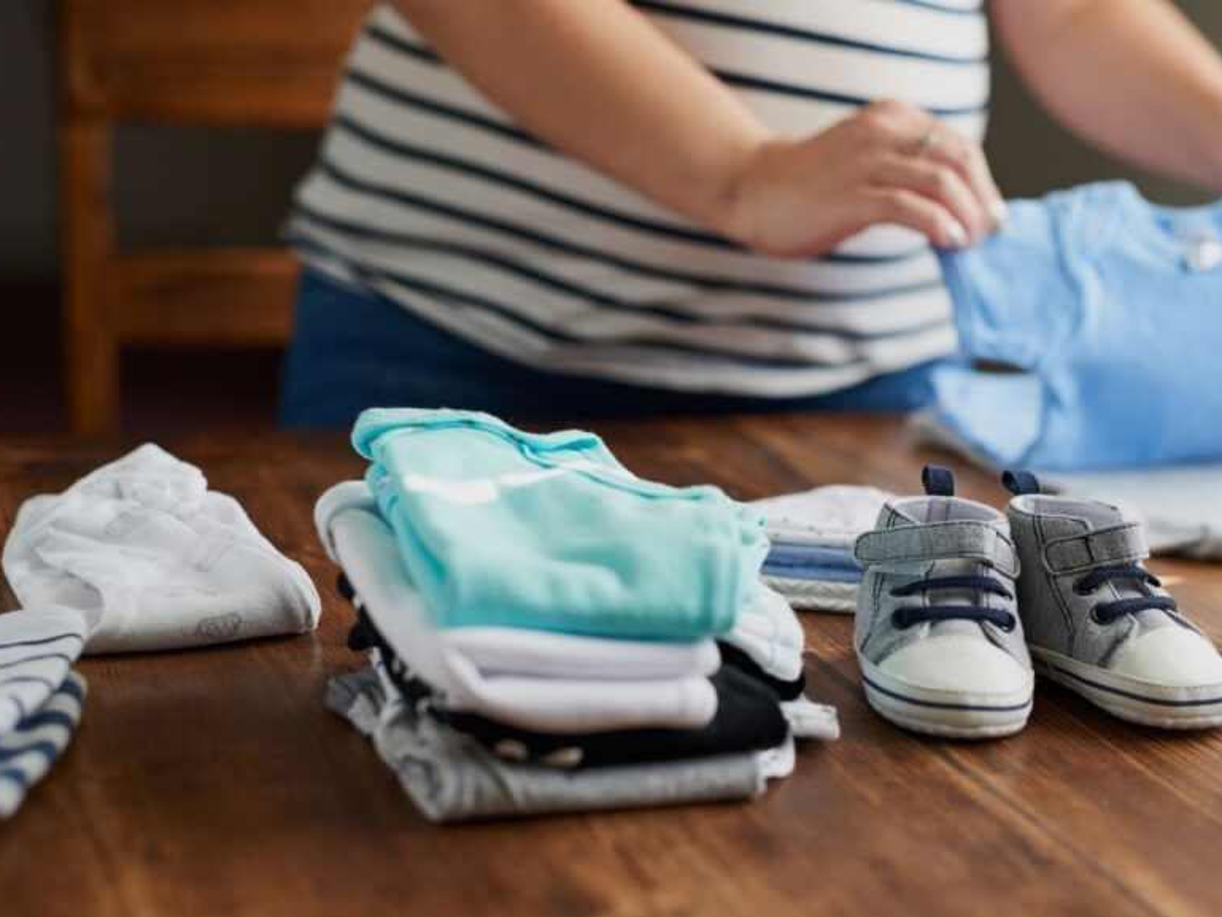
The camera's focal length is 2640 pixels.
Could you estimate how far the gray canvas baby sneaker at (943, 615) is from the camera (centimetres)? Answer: 102.1 cm
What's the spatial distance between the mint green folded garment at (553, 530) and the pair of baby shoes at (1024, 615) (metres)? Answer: 0.230 m
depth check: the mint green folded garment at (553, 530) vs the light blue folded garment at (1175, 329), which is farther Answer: the light blue folded garment
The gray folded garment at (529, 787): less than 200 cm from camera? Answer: yes
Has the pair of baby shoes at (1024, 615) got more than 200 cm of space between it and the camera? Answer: no
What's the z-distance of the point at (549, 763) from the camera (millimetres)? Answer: 917 mm
